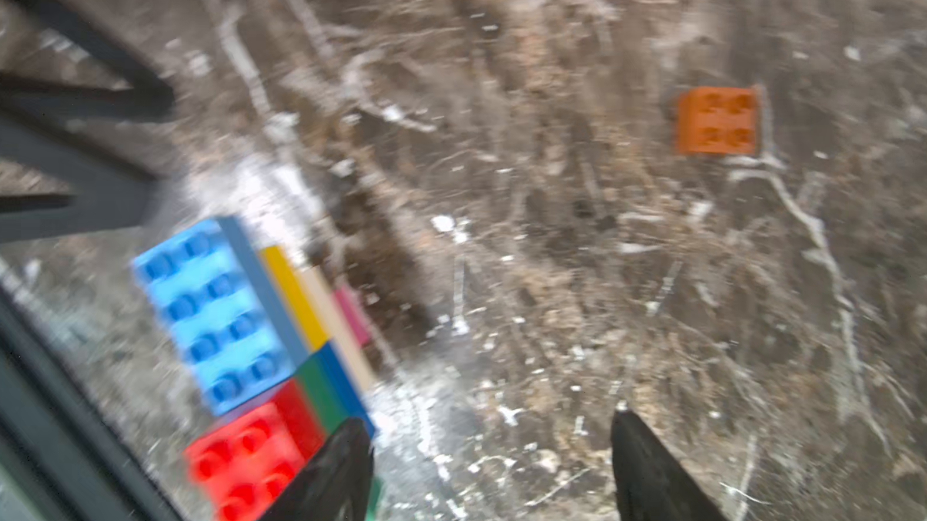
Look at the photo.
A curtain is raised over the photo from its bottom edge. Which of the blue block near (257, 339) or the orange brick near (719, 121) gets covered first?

the blue block

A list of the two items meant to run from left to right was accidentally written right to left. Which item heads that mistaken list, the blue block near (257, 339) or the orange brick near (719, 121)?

the orange brick

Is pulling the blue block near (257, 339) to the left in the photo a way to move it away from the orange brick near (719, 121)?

yes

